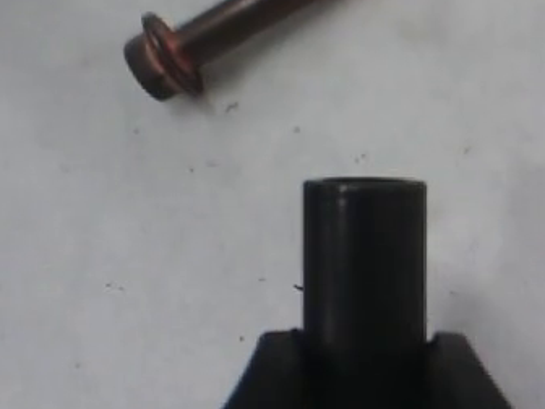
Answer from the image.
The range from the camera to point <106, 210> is 0.19 meters.
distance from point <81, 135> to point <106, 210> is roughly 0.02 meters
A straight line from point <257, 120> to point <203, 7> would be 0.03 meters long.
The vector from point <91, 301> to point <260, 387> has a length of 0.10 meters.
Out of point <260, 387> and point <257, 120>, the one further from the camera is point <257, 120>.
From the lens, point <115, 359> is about 0.18 meters away.
